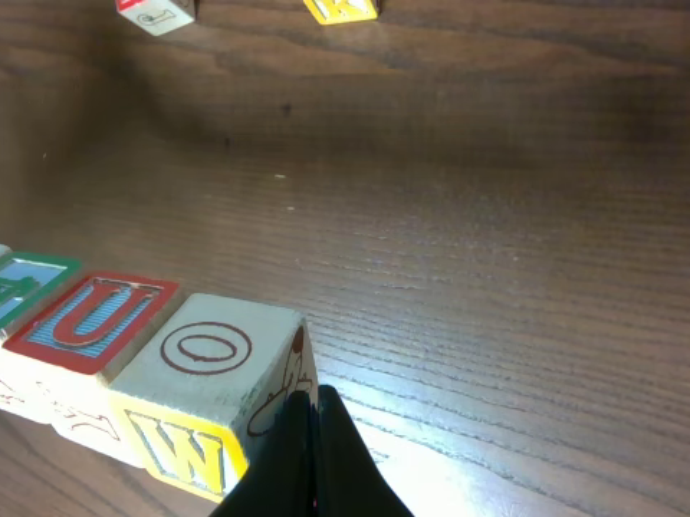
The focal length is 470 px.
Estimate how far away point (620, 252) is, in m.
0.181
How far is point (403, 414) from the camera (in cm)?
21.5
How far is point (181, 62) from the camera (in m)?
0.263
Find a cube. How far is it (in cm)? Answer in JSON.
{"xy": [84, 338], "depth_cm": 10.0}
